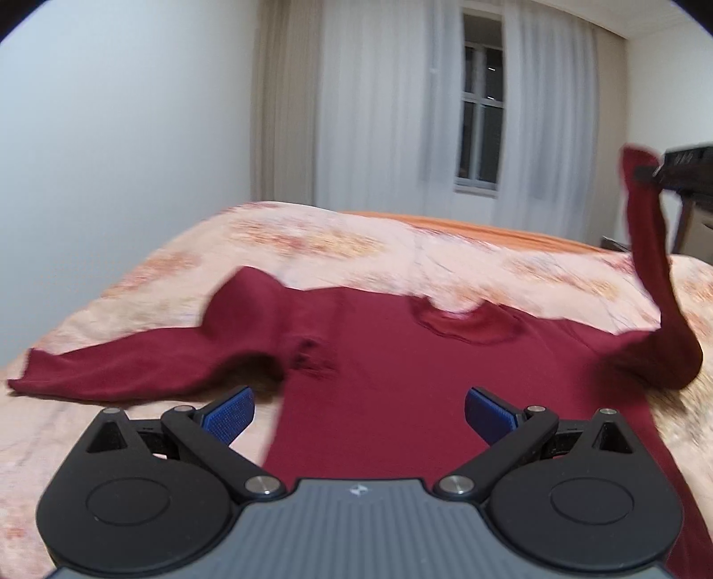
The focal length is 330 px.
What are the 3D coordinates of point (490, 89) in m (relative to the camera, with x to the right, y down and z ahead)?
(1.298, -2.188, 2.587)

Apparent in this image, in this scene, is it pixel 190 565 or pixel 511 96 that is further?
pixel 511 96

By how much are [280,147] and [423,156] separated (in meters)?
1.151

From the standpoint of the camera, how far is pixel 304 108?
226.2 cm

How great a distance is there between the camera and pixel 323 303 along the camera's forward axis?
411 mm

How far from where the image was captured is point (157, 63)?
113.0cm

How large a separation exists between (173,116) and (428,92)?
1.840 metres

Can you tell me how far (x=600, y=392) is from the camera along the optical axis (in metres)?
0.289

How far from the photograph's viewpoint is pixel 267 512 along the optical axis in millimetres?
50

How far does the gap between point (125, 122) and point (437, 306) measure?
1.638 meters

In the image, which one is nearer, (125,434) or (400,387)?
(125,434)

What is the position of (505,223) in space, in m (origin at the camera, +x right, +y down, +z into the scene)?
(1.204, -0.711, 2.510)

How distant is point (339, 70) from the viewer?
6.976ft

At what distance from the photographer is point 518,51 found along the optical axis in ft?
6.055

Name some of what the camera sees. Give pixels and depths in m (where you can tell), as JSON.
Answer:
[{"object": "floral-quilted bed", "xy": [312, 250], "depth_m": 0.558}, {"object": "curtained window", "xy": [479, 129]}]

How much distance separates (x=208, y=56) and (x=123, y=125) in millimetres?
885

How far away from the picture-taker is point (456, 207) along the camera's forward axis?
252.3cm

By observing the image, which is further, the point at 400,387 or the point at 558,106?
the point at 558,106
